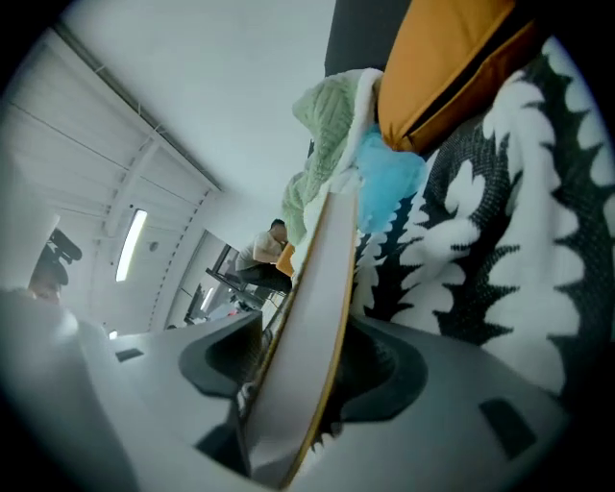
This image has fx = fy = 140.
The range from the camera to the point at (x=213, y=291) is 314.6 centimetres.
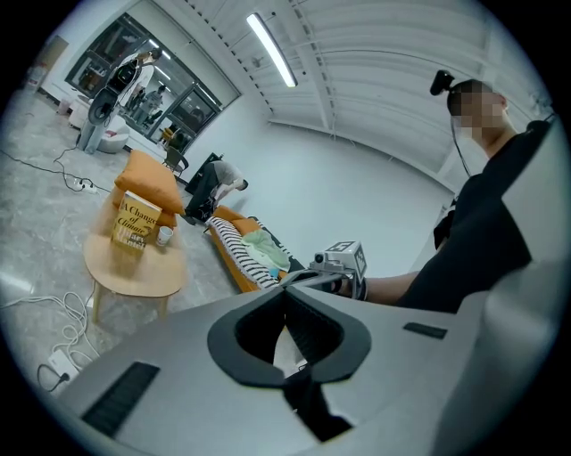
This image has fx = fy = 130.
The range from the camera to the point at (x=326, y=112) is 167.1 centimetres.
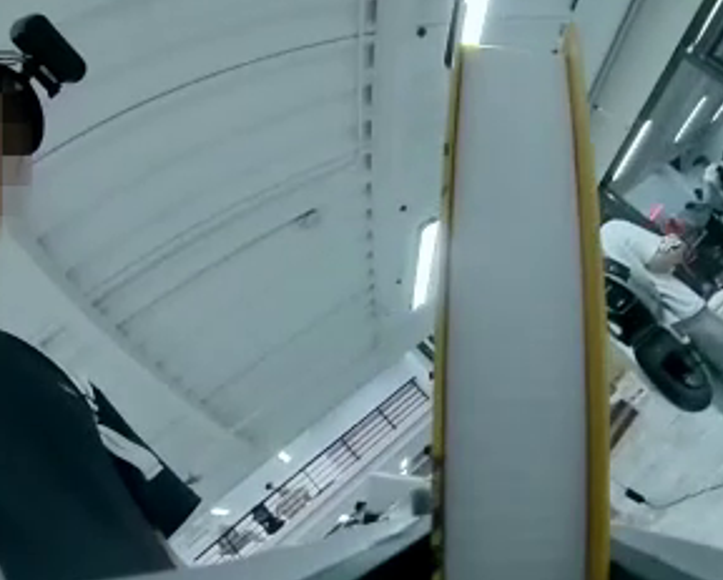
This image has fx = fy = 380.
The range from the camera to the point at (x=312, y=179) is 230.1 centimetres.
